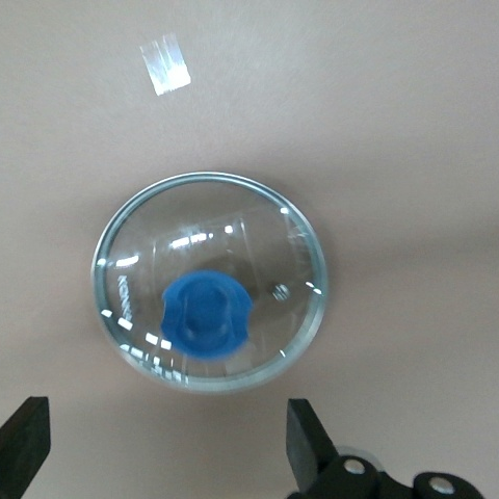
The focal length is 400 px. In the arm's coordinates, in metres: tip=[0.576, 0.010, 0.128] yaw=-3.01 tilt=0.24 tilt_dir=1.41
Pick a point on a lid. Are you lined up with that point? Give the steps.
Lid: pixel (209, 269)
Going straight down, the gripper lands at: (192, 287)
Gap right in the image ≈ 0.011 m
Gap up in the image ≈ 0.007 m
Image right, in the arm's axes = (cos(yaw), sin(yaw)) = (cos(-3.01), sin(-3.01)) = (-0.991, -0.131)
Image up, in the arm's axes = (-sin(yaw), cos(yaw)) = (0.131, -0.991)
Move = gap right × image right + gap up × image up = 0.011 × (-0.991, -0.131) + 0.007 × (0.131, -0.991) = (-0.010, -0.008) m
New position = tip + move = (0.576, 0.010) + (-0.010, -0.008) = (0.566, 0.002) m
Length of the move = √((-0.010)² + (-0.008)²) = 0.013 m
Lined up (within 0.02 m)? 0.013 < 0.02, so yes
